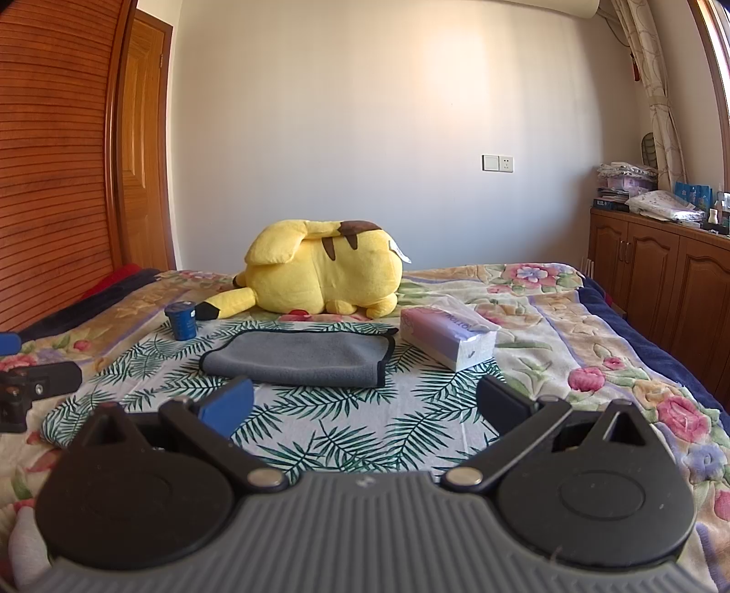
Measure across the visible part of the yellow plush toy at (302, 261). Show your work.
Actual size ≈ 21.7 cm
Edge pixels: (302, 219), (303, 309)
Apparent size = sqrt((303 - 302)^2 + (309 - 219)^2) = 90 px
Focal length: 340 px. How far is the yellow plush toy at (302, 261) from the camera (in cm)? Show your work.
Depth = focal length * actual size / apparent size = 340 * 21.7 / 90 = 82.0 cm
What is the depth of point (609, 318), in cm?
68.9
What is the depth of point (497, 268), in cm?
102.3
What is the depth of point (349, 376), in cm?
46.0
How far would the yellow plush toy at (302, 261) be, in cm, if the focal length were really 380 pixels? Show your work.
Depth = focal length * actual size / apparent size = 380 * 21.7 / 90 = 91.6 cm
